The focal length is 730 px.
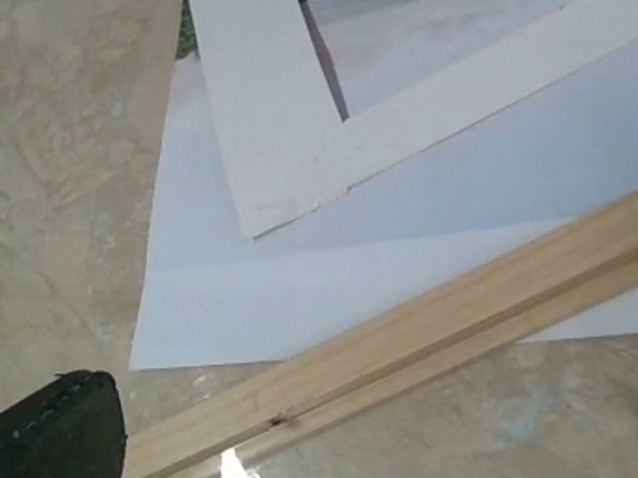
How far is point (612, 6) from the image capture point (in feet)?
0.77

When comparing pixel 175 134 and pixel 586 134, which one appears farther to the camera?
pixel 175 134

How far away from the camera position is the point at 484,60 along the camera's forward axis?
0.25 m

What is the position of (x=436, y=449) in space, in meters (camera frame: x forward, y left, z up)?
(0.219, -0.035, -0.061)

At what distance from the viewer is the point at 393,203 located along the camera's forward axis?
0.25 metres

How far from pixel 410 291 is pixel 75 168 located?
17.4 centimetres

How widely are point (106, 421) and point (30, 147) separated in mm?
277

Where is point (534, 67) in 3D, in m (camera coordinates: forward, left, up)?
(0.240, -0.074, 0.058)

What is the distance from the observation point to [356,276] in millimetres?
249

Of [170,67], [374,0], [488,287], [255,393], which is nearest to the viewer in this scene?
[488,287]

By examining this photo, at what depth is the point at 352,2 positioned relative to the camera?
28.7 cm

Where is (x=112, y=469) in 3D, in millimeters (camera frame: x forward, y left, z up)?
(106, 28, -31)

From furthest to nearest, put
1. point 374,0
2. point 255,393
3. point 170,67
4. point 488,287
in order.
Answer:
1. point 170,67
2. point 374,0
3. point 255,393
4. point 488,287

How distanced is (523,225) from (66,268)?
7.53 inches

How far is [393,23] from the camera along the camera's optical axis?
274mm

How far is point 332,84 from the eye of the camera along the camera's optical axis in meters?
0.28

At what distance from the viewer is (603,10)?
234mm

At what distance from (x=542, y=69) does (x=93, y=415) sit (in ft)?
0.63

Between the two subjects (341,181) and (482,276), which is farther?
(341,181)

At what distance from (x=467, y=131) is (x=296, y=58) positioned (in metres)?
0.08

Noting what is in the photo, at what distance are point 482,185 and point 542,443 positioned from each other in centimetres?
8.2

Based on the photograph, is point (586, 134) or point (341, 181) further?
point (341, 181)

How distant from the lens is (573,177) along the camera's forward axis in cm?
22.3
